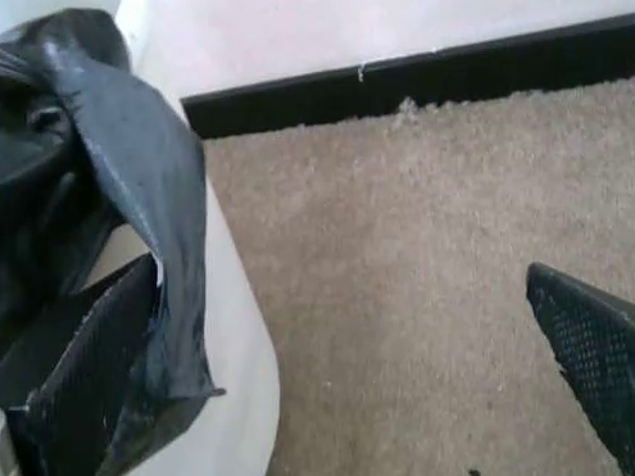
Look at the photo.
### The surface at (300, 170) — depth?
50.3 cm

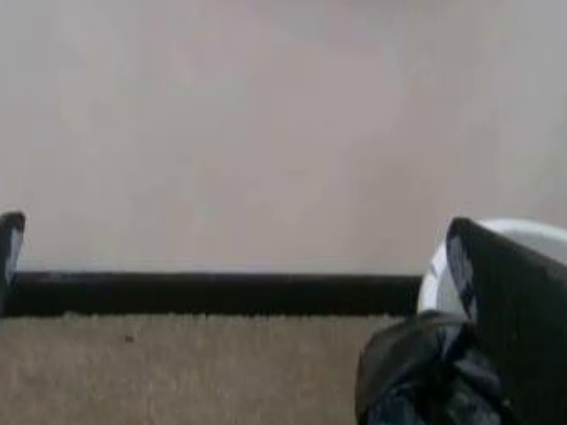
### The surface at (156, 407) — depth?
60.8 cm

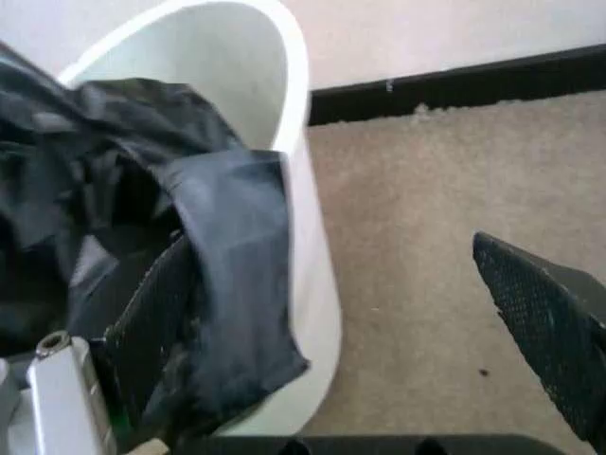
### The surface at (555, 315) — depth?
8.0 cm

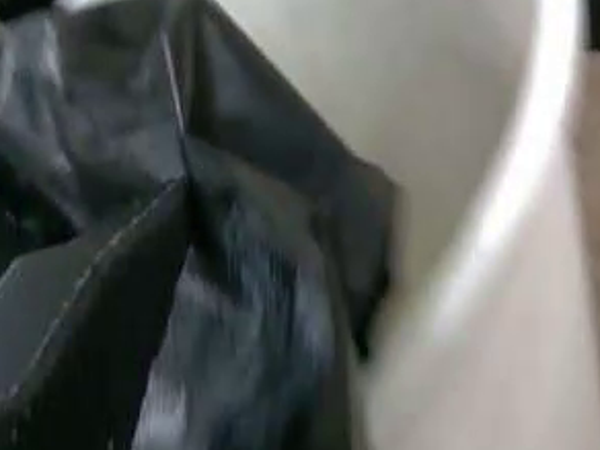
### The surface at (48, 342) — depth?
8.4 cm

